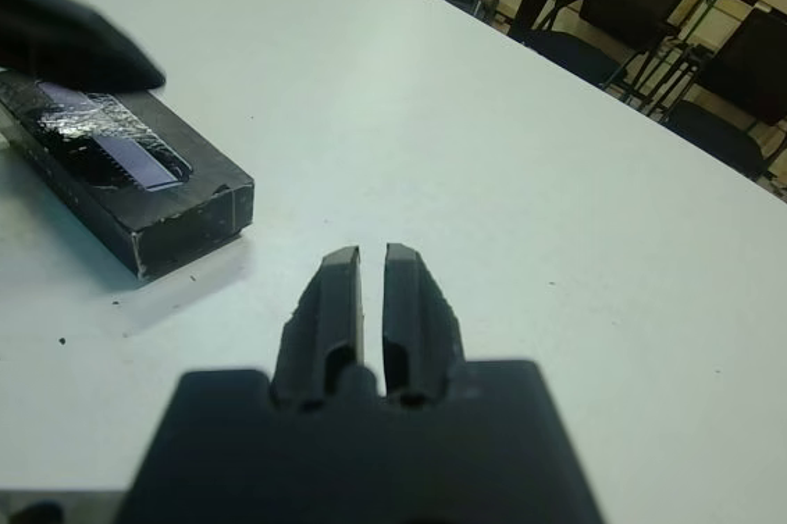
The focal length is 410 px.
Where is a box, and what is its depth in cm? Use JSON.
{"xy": [153, 189], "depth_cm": 15.8}
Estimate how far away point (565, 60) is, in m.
2.163
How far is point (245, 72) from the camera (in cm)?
29.2
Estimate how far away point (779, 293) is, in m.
0.308
